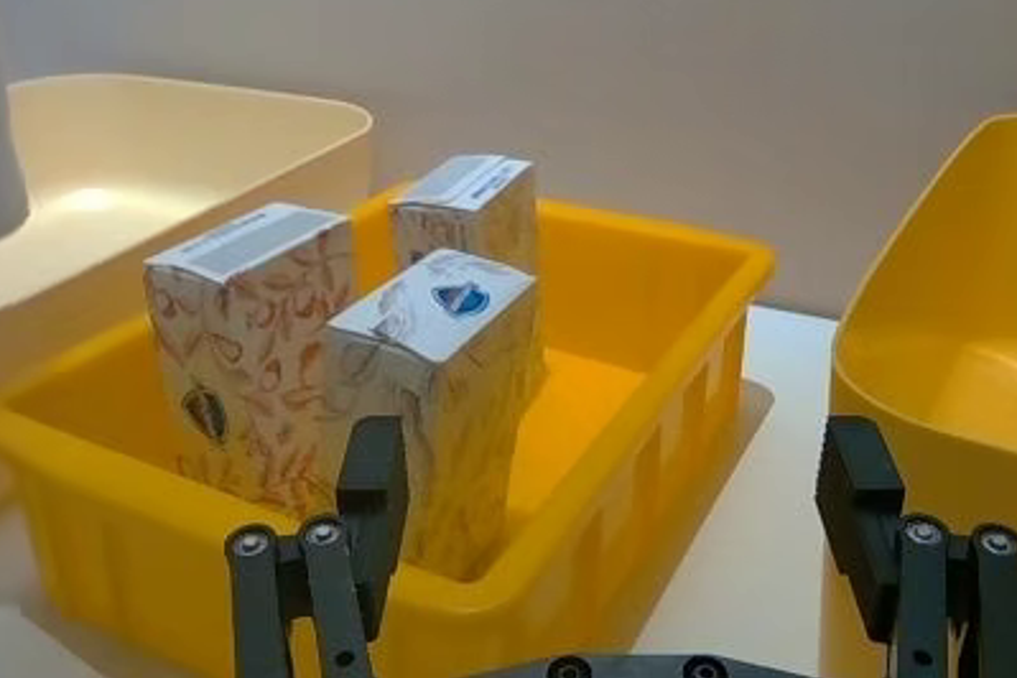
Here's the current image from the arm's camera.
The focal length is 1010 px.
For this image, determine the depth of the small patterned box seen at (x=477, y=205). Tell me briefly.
The depth is 354 millimeters.
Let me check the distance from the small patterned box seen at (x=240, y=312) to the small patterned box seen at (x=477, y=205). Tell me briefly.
Estimated: 92 millimeters.
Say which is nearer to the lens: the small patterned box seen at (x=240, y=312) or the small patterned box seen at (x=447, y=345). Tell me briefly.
Looks like the small patterned box seen at (x=447, y=345).
